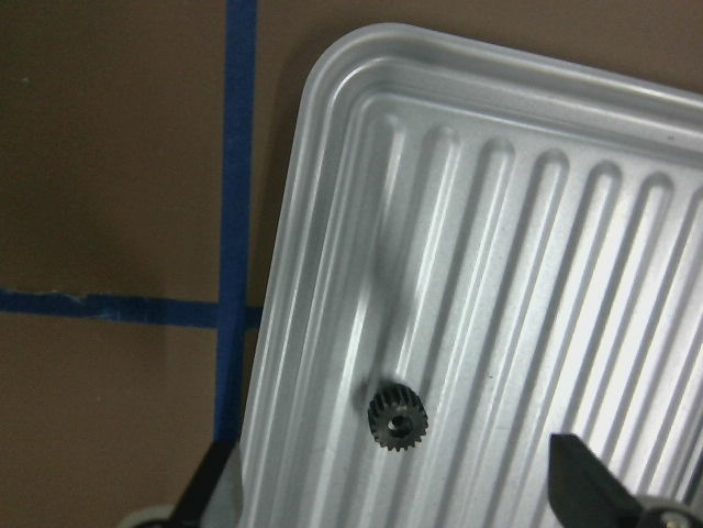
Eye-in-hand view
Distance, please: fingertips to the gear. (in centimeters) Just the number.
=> 2.3
